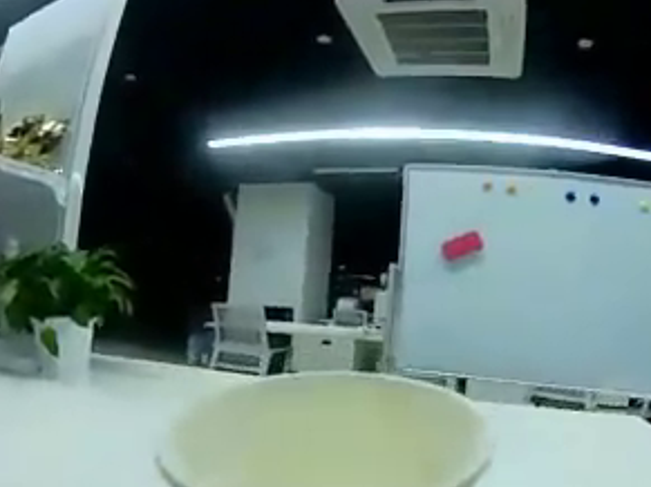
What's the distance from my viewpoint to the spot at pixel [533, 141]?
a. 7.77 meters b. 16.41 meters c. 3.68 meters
c
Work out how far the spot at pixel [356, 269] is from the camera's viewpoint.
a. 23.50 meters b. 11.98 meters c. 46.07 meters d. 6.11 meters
d
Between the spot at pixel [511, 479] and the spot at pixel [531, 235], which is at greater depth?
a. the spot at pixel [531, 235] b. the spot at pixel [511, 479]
a
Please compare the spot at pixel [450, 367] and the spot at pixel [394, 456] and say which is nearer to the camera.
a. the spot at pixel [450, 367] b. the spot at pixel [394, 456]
b
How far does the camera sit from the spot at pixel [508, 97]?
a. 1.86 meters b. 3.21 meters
b
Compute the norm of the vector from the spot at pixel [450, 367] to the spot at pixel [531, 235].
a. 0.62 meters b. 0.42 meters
b
